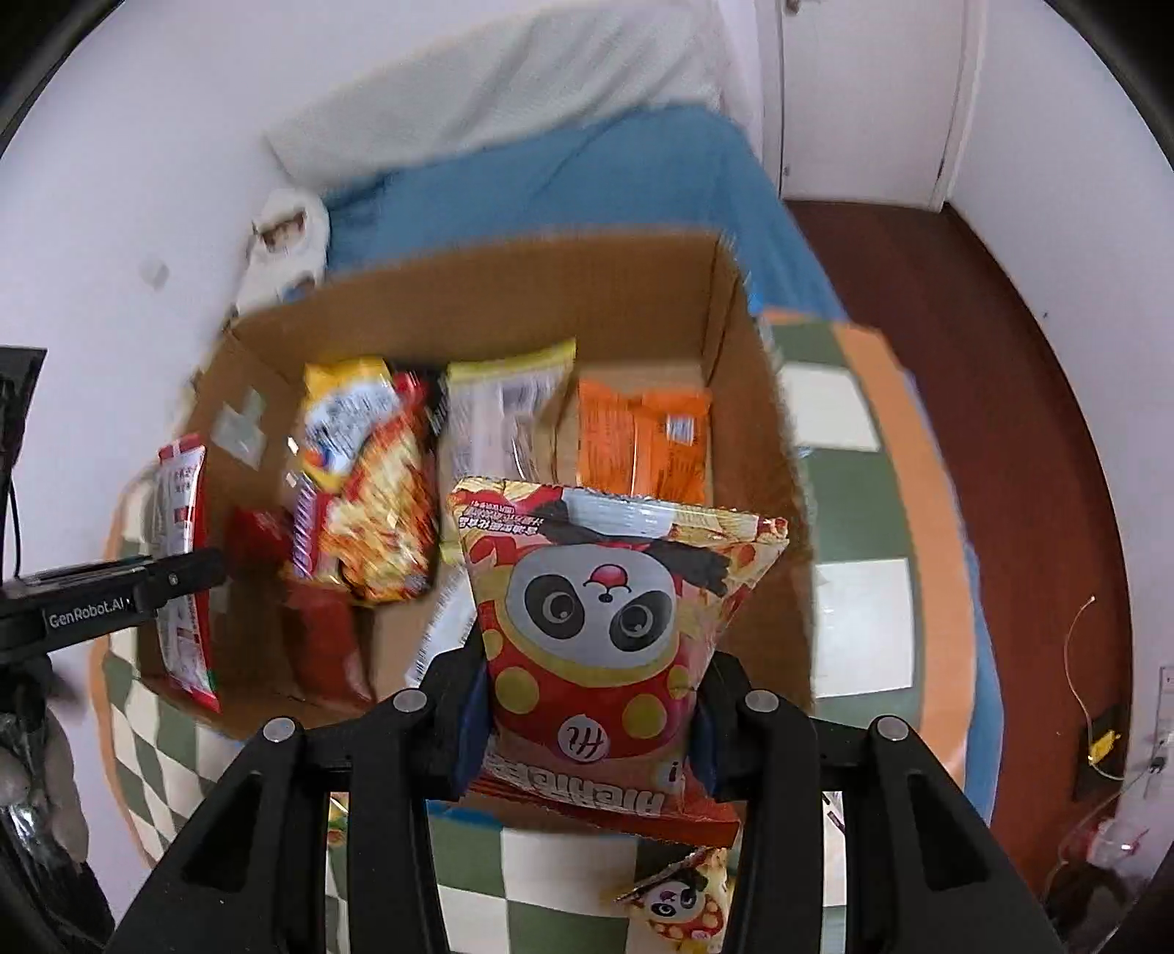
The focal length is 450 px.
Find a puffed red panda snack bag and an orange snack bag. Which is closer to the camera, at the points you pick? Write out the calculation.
Puffed red panda snack bag: pixel (605, 601), depth ≈ 8.3 cm
Orange snack bag: pixel (646, 445), depth ≈ 26.4 cm
Comparison: 8.3 < 26.4
Closer: puffed red panda snack bag
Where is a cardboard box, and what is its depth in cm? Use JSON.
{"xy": [654, 306], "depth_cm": 25.3}
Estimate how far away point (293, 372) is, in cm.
29.0
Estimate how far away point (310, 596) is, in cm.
24.5
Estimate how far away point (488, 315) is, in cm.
26.4
